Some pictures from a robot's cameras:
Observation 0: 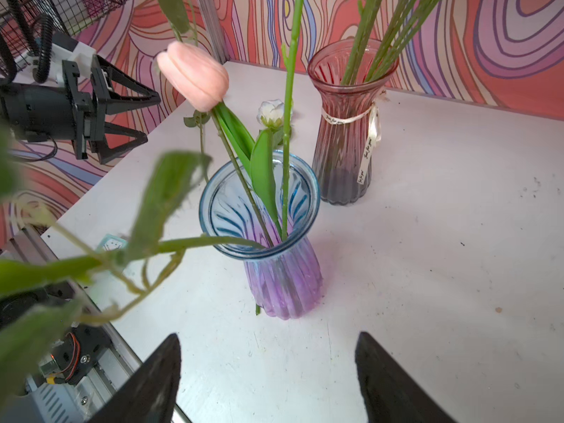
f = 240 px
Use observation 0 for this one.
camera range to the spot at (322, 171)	15.2 in
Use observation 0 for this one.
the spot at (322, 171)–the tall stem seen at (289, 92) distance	9.2 in
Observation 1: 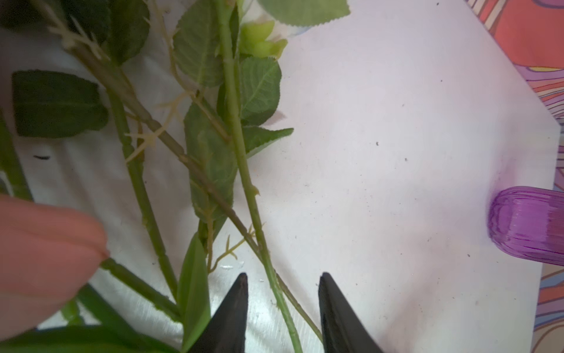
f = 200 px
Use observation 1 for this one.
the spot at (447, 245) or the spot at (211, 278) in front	The spot at (211, 278)
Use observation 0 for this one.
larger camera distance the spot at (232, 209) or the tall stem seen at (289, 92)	The spot at (232, 209)
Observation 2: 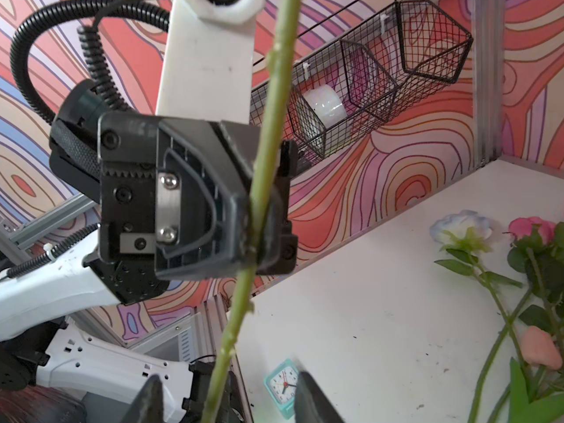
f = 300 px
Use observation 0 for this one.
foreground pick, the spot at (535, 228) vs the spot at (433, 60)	The spot at (535, 228)
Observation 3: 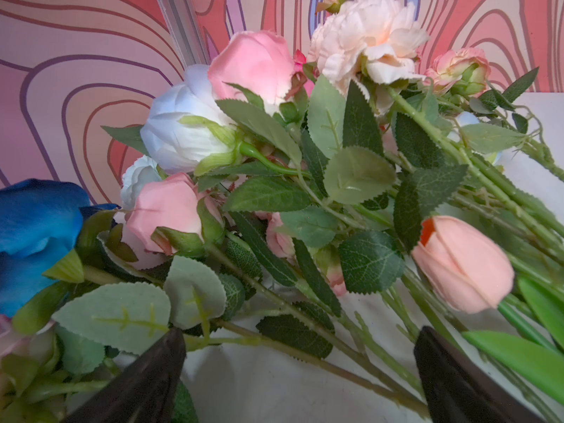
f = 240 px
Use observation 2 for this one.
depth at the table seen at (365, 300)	23.5 in
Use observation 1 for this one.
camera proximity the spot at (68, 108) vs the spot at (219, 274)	The spot at (68, 108)
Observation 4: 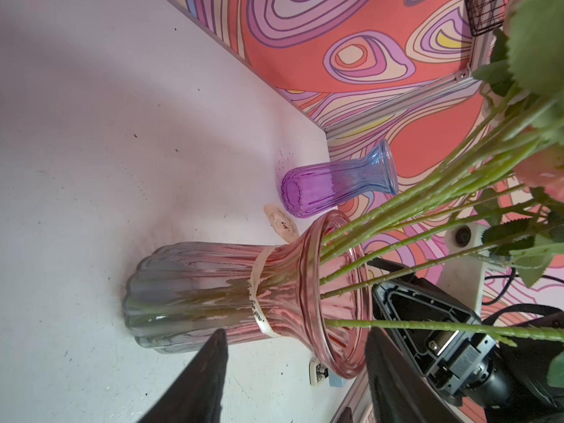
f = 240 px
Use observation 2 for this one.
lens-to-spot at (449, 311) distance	21.1 in
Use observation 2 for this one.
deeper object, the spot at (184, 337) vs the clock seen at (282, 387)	The spot at (184, 337)
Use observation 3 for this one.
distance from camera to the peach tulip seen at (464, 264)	3.8 in
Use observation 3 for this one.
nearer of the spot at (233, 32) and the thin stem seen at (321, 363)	The thin stem seen at (321, 363)
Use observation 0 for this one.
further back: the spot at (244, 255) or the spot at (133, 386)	The spot at (244, 255)
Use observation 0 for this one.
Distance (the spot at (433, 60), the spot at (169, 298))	27.3 in
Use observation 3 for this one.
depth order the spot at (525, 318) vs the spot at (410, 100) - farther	The spot at (410, 100)
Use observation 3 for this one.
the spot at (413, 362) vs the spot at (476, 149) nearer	The spot at (413, 362)
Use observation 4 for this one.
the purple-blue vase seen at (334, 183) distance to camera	18.2 in
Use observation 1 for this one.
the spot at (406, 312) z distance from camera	9.3 in
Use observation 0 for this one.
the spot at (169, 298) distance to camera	15.1 in
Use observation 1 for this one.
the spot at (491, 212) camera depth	12.5 in
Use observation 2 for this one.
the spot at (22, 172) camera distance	18.4 in
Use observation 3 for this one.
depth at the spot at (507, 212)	5.8 in
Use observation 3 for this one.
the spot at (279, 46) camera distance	5.6 in
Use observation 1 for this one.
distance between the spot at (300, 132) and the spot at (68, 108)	5.3 in
